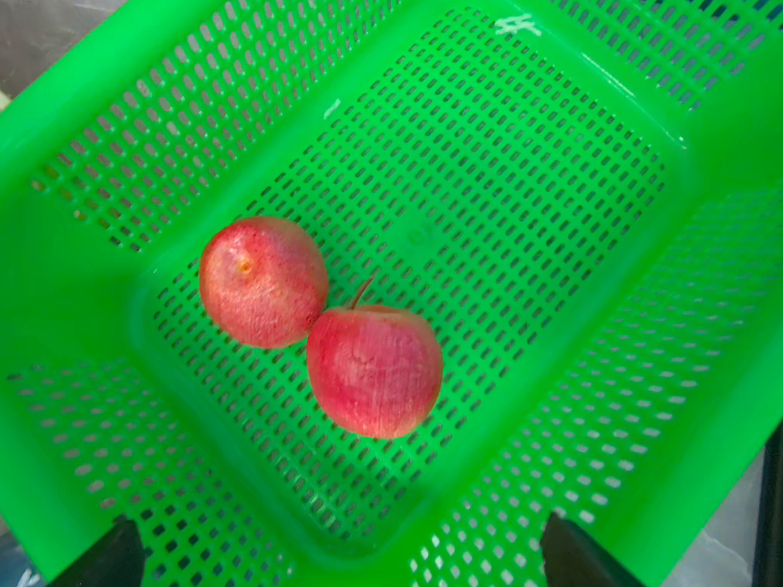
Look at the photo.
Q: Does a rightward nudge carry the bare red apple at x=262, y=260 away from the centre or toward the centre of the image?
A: toward the centre
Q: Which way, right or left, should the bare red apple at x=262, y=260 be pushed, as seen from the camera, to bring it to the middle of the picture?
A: right
